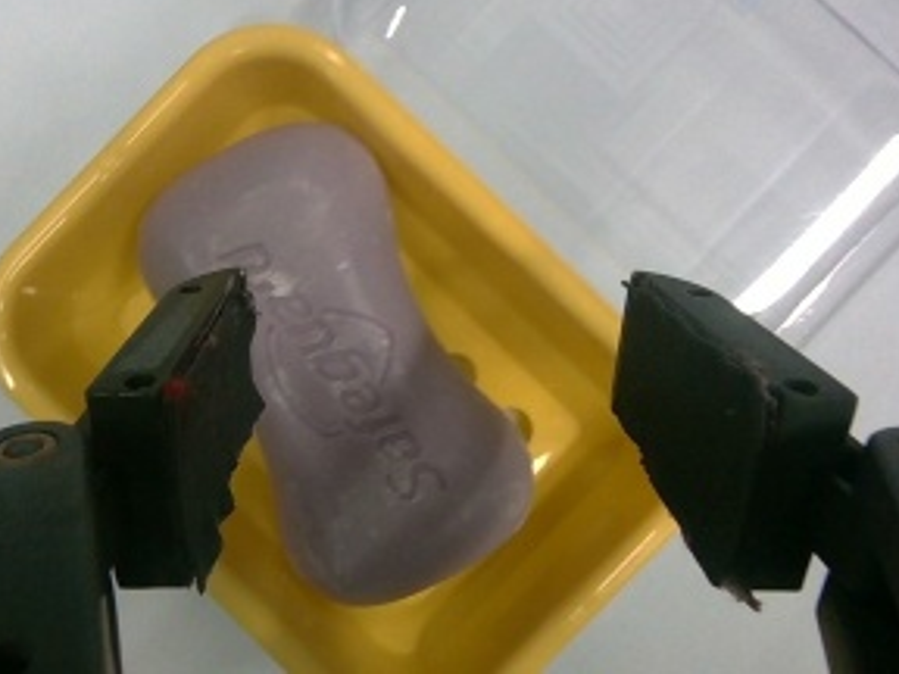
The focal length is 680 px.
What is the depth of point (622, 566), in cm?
12.6
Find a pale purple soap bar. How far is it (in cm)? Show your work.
Position in the image: (401, 463)
Opposite edges: (225, 151), (446, 574)
Size in pixels = √((446 − 225)² + (574 − 151)²) = 477 px
Physical size ≈ 8.9 cm
Distance = focal length × physical size / size in pixels = 680 × 8.9 / 477 = 12.7 cm
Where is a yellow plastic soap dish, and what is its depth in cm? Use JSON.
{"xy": [519, 316], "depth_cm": 14.6}
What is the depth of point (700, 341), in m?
0.080
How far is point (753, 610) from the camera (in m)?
0.161
